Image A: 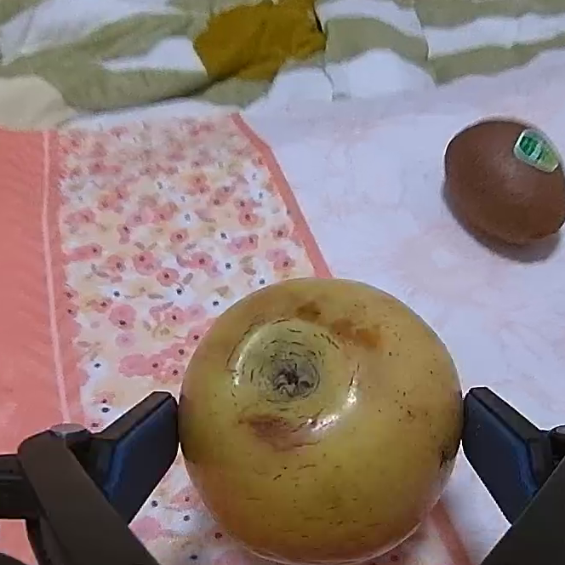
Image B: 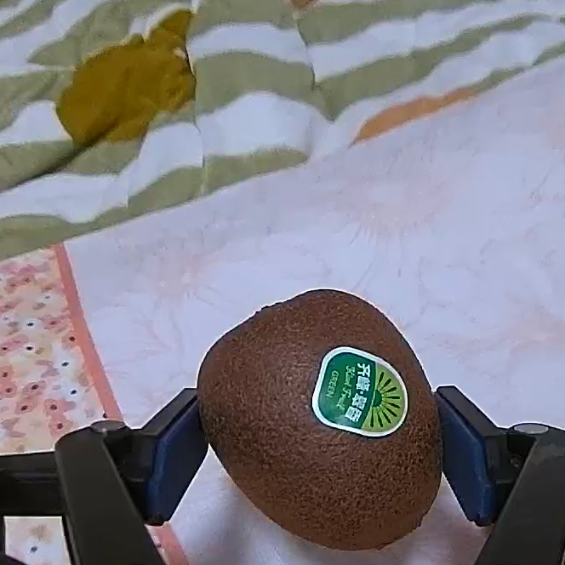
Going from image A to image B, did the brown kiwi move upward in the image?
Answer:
No
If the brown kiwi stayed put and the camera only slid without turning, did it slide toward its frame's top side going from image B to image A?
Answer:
No
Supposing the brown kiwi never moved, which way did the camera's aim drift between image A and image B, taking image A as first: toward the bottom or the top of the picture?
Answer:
The top
